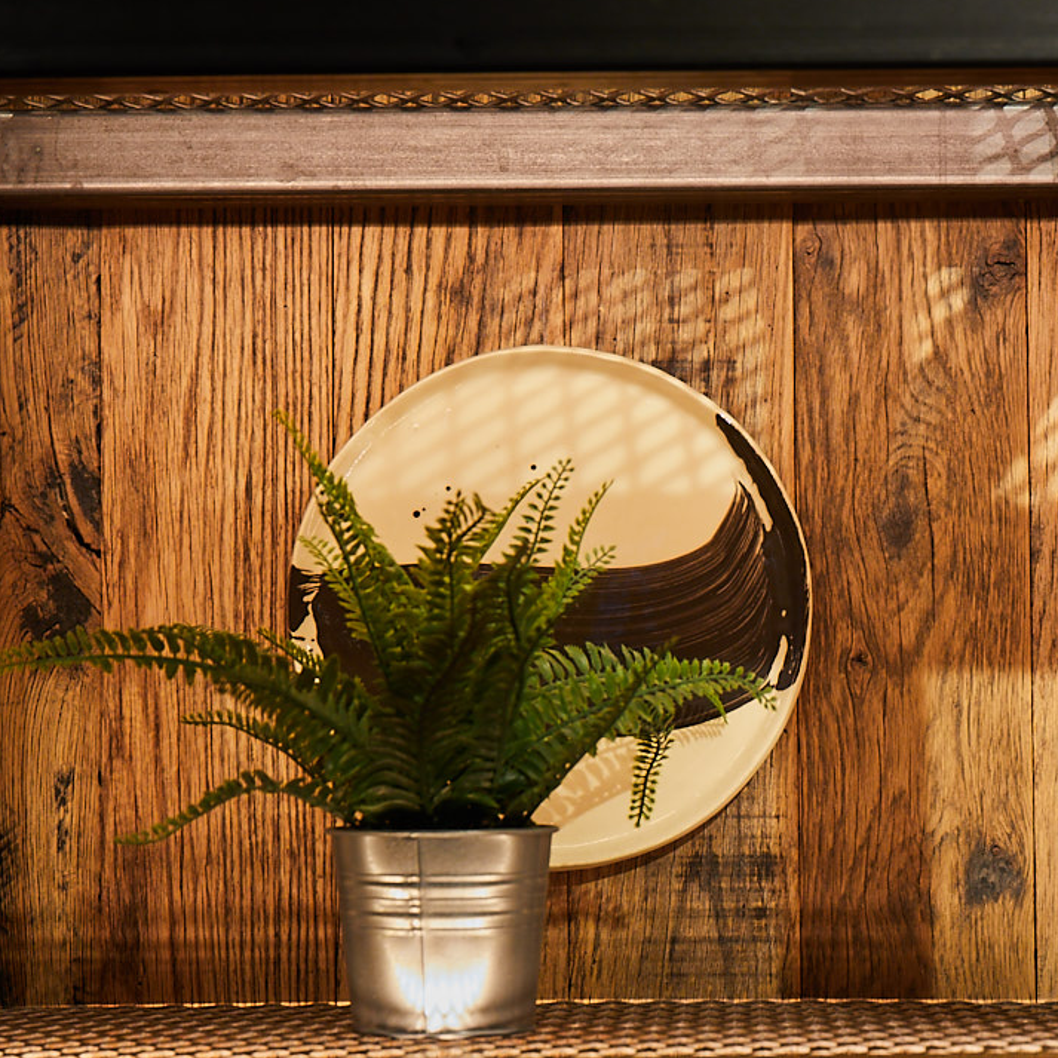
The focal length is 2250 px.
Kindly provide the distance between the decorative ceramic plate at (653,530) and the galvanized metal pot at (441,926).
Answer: 32.1 centimetres
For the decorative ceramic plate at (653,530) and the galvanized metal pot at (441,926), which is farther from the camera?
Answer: the decorative ceramic plate
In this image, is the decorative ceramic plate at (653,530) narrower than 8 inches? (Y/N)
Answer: N
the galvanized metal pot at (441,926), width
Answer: 11.4 centimetres
